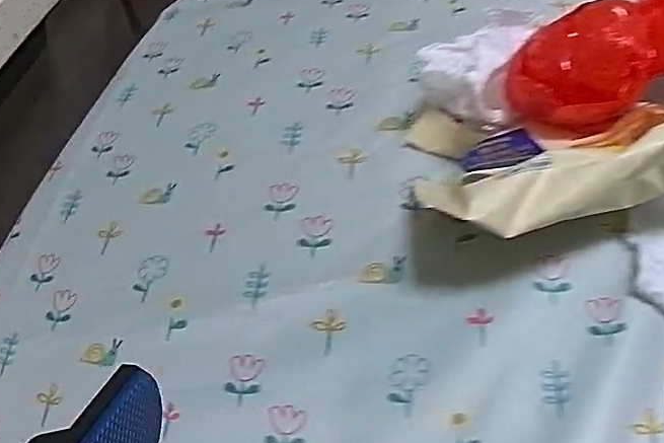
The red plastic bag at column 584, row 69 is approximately 4.9 centimeters in width.
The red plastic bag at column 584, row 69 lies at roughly 24.7 centimeters from the camera.
